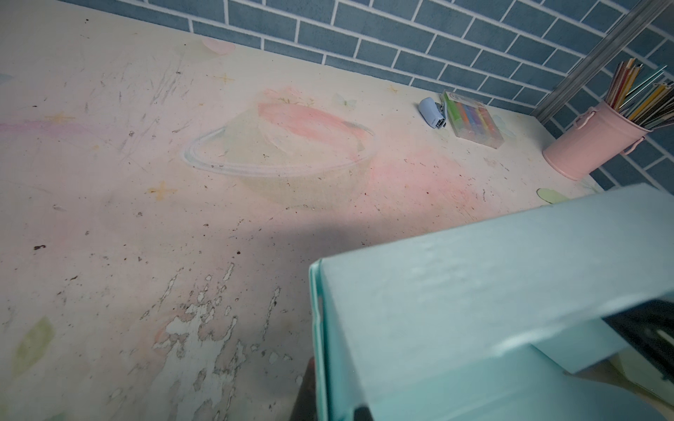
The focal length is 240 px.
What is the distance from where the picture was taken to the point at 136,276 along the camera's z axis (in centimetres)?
19.0

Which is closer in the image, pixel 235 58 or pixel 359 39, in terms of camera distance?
pixel 235 58

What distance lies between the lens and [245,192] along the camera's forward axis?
0.261m

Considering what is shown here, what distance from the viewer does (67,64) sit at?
0.295 metres

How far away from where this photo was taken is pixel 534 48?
551 millimetres

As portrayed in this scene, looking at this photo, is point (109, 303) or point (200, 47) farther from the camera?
point (200, 47)

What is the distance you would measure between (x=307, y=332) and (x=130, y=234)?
0.568 feet

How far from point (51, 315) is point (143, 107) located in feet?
0.773

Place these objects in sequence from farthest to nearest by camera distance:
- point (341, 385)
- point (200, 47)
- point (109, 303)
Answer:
point (200, 47) > point (109, 303) > point (341, 385)

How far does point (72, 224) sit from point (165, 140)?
120 mm

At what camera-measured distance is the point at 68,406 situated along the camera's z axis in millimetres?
143

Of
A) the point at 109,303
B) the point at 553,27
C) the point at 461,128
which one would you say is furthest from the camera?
the point at 553,27

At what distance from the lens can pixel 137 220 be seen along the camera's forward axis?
0.703 ft

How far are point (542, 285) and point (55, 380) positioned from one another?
10.12 inches

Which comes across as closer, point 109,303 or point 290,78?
point 109,303

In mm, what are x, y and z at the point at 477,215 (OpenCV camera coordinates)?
(222, -20, 350)

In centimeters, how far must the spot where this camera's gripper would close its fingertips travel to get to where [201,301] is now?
14.2

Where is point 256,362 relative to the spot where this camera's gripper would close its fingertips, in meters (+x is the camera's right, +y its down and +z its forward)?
(-0.054, 0.044, 0.087)

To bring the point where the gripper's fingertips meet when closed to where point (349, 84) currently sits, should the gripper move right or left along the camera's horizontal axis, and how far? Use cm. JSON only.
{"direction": "right", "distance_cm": 4.2}

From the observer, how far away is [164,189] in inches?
9.35

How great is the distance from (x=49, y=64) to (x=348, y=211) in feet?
1.307

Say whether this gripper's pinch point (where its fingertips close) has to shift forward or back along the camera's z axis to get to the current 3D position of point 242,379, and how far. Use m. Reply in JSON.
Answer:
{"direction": "forward", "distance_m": 0.079}

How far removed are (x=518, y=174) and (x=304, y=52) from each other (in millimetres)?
483

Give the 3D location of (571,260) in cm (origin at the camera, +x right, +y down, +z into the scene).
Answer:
(7.8, 0.9, 7.5)

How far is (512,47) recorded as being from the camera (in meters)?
0.541

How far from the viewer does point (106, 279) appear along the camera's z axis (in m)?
0.184

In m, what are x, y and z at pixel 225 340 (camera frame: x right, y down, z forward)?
(-0.079, 0.080, 0.183)
